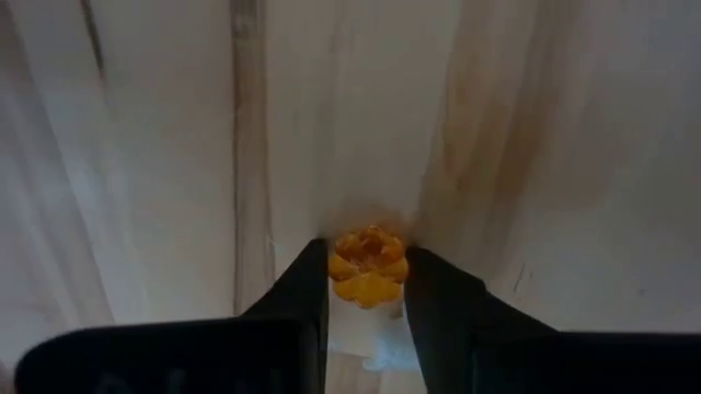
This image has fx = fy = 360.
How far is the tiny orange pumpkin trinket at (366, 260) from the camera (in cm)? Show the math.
True span ≈ 2.1 cm
Opposite edges: (357, 231), (380, 303)
Span in the image = √((380 - 357)² + (303 - 231)²) = 76 px
Distance from the camera = focal length × true span / span in the image = 360 × 2.1 / 76 = 9.9 cm
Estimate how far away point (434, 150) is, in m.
0.09
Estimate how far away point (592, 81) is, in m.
0.08
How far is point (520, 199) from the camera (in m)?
0.09
